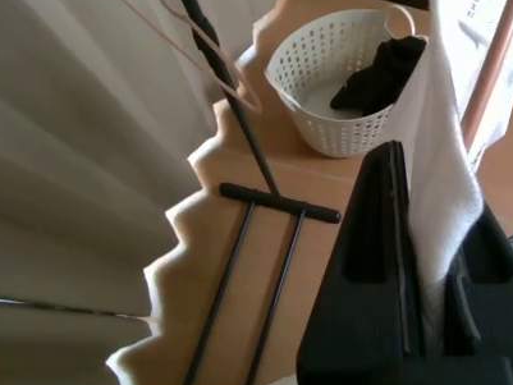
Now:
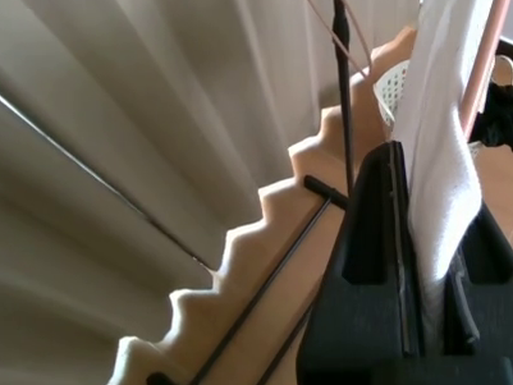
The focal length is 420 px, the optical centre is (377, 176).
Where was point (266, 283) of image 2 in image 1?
[211, 311]
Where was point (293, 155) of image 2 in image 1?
[195, 163]
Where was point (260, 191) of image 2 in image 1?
[167, 213]
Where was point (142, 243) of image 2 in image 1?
[44, 334]
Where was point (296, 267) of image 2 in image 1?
[238, 284]
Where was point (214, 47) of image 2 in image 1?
[49, 83]
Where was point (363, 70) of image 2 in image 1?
[249, 50]
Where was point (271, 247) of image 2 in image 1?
[204, 270]
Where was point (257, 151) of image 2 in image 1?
[154, 176]
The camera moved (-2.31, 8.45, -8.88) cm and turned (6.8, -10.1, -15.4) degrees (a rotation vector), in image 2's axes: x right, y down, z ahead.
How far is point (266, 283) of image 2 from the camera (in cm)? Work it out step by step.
Match in image 1: (211, 311)
Lens distortion: small
Without the rotation = (211, 311) rotated by (-6.8, 10.1, 15.4) degrees = (251, 319)
Disparity in y = 319 - 283 = 36 px
Pixels from centre = 319 - 176 = 143 px
Depth = (focal length * move down - pixels from centre * move ahead) / disparity = (420 * 8.45 - 143 * (-8.88)) / 36 = (3549 - (-1269.84)) / 36 = 4818.84 / 36 = 133.9 cm
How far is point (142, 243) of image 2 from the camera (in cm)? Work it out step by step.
Match in image 1: (44, 334)
Lens distortion: small
Without the rotation = (44, 334) rotated by (-6.8, 10.1, 15.4) degrees = (108, 291)
Disparity in y = 291 - 243 = 48 px
Pixels from centre = 291 - 176 = 115 px
Depth = (focal length * move down - pixels from centre * move ahead) / disparity = (420 * 8.45 - 115 * (-8.88)) / 48 = (3549 - (-1021.2)) / 48 = 4570.2 / 48 = 95.2 cm
